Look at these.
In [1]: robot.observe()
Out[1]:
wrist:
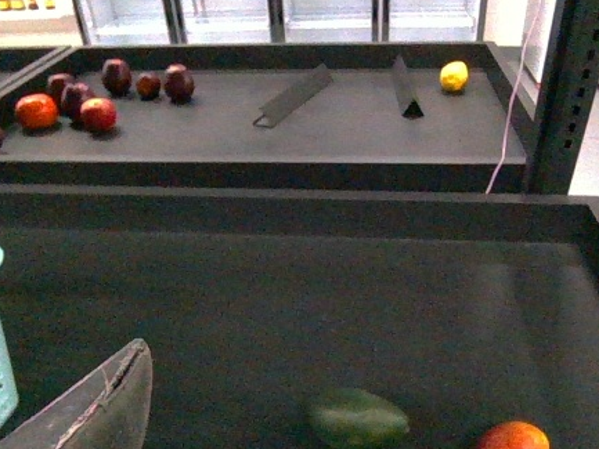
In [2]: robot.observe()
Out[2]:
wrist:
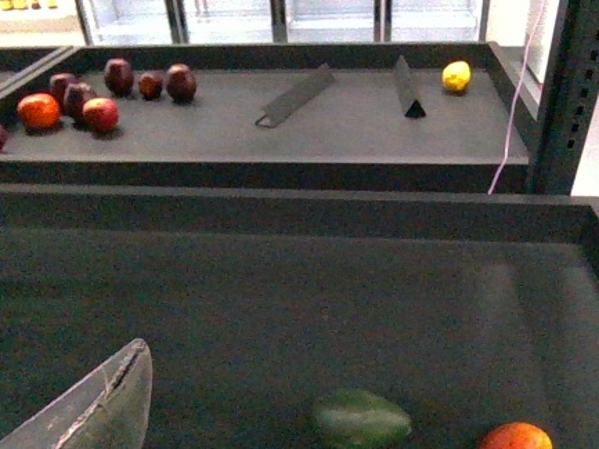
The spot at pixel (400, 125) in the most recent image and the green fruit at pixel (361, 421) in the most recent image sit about 81.2 cm from each other.
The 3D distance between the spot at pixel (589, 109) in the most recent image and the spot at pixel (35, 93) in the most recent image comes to 124.6 cm.
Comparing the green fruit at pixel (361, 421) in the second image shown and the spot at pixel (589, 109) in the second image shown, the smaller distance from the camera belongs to the green fruit at pixel (361, 421) in the second image shown.
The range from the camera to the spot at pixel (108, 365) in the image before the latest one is 9.0 cm.
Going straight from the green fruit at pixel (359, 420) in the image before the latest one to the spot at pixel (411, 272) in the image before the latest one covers 30.1 cm.
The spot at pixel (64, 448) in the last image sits 7.3 cm from the camera.
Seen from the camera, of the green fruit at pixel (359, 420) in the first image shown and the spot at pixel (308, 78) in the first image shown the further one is the spot at pixel (308, 78) in the first image shown.
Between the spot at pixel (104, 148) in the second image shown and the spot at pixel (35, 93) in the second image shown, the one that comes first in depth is the spot at pixel (104, 148) in the second image shown.
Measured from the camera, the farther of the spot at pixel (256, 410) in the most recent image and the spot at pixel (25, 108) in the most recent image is the spot at pixel (25, 108) in the most recent image.
